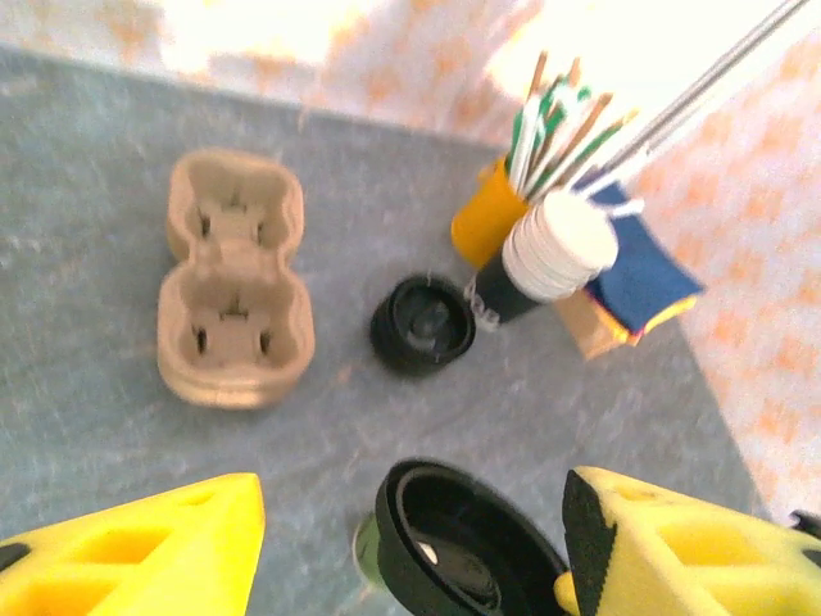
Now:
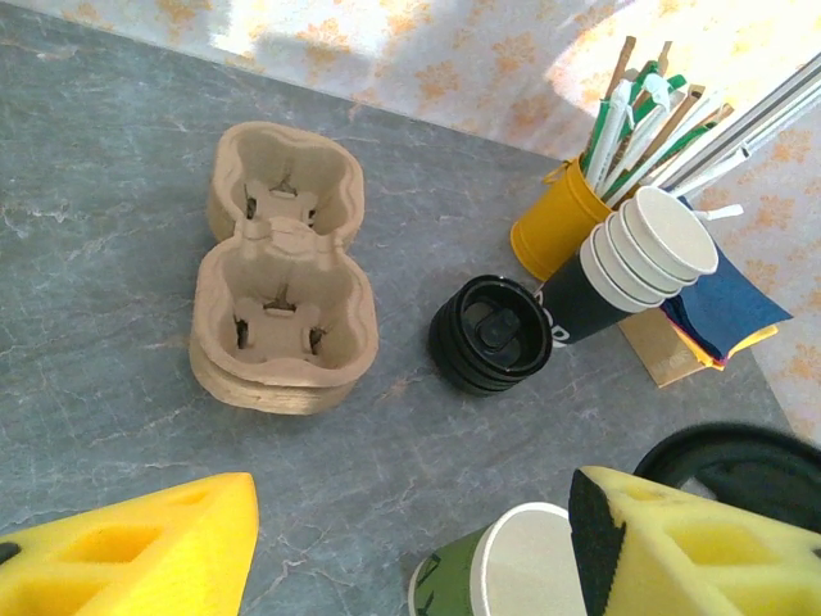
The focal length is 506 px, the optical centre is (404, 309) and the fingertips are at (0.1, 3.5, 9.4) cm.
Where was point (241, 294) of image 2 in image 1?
[200, 307]
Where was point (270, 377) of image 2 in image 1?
[224, 381]
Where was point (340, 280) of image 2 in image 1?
[283, 291]
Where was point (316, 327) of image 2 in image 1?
[265, 332]
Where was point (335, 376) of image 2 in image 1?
[278, 376]
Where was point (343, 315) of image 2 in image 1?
[285, 322]
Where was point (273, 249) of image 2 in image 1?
[224, 269]
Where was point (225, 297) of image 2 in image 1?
[183, 315]
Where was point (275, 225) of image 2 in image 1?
[224, 247]
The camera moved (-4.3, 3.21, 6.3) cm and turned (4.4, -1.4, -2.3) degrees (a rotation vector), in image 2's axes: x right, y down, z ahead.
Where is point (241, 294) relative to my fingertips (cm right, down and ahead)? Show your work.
Same point in image 1: (200, 307)
Lens distortion: small
Corrected for the turn = (200, 307) rotated by (-4.4, 1.4, 2.3) degrees = (213, 338)
Disparity in y = 338 - 294 = 44 px
Pixels from centre = 338 - 309 = 29 px
Depth = (focal length * move down - pixels from centre * move ahead) / disparity = (506 * 3.21 - 29 * 6.3) / 44 = (1624.26 - 182.7) / 44 = 1441.56 / 44 = 32.8 cm
Right of the camera = (x - centre x) * depth / focal length = (241 - 404) * 32.8 / 506 = -10.6 cm
Down from the camera = (y - centre y) * depth / focal length = (294 - 309) * 32.8 / 506 = -1.0 cm
Offset = (right, down, depth) - fingertips = (-10.6, -1.0, 32.8) - (0.1, 3.5, 9.4) = (-10.7, -4.5, 23.4) cm
Is that point where the fingertips would close? no
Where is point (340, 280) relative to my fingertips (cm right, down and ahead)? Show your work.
Same point in image 1: (283, 291)
Lens distortion: small
Corrected for the turn = (283, 291) rotated by (-4.4, 1.4, 2.3) degrees = (296, 325)
Disparity in y = 325 - 280 = 45 px
Pixels from centre = 325 - 309 = 16 px
Depth = (focal length * move down - pixels from centre * move ahead) / disparity = (506 * 3.21 - 16 * 6.3) / 45 = (1624.26 - 100.8) / 45 = 1523.46 / 45 = 33.9 cm
Right of the camera = (x - centre x) * depth / focal length = (340 - 404) * 33.9 / 506 = -4.3 cm
Down from the camera = (y - centre y) * depth / focal length = (280 - 309) * 33.9 / 506 = -1.9 cm
Offset = (right, down, depth) - fingertips = (-4.3, -1.9, 33.9) - (0.1, 3.5, 9.4) = (-4.4, -5.4, 24.5) cm
Is that point where the fingertips would close? no
